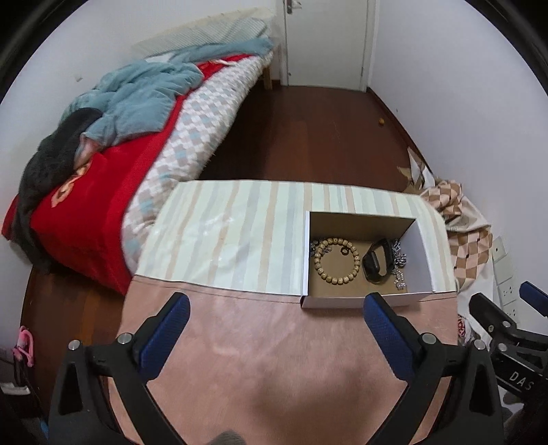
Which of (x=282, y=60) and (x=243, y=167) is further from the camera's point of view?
(x=282, y=60)

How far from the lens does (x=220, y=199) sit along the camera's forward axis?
0.396 meters

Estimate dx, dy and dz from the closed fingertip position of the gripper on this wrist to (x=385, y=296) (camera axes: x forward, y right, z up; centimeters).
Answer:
(8.9, 13.2, -4.3)

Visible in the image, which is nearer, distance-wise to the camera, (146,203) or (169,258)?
(169,258)

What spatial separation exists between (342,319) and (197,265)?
9.40 inches

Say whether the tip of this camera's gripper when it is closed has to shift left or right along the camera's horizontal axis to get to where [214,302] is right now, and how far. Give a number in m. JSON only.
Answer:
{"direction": "left", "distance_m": 0.091}

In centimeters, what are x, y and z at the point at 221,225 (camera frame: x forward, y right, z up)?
(36.4, -9.6, 1.3)

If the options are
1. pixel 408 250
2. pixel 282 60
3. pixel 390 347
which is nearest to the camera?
pixel 390 347

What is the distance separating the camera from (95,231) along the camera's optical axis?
0.324m

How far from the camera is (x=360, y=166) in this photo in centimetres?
109.4

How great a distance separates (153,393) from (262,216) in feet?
1.166

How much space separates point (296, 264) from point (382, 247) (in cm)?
15.0

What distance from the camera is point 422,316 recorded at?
0.254 metres

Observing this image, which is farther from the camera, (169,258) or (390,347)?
(169,258)

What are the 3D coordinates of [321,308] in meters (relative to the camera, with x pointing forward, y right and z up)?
(0.277, 0.064, -0.107)

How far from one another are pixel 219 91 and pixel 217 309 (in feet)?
2.641

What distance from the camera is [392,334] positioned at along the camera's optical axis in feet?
0.250

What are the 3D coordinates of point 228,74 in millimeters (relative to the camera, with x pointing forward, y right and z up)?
(827, -240, 799)

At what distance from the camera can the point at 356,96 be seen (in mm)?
1693

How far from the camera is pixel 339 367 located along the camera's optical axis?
0.763 feet

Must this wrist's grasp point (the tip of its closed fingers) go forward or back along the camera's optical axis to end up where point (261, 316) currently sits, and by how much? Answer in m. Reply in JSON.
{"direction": "forward", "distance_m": 0.148}

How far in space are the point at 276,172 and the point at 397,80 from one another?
1283mm

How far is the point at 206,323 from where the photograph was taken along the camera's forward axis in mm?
273

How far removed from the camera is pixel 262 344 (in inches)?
10.10

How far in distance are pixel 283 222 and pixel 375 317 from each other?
274mm

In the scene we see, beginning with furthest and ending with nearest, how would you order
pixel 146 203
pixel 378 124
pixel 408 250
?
pixel 378 124
pixel 146 203
pixel 408 250

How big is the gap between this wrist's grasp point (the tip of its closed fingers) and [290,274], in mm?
183
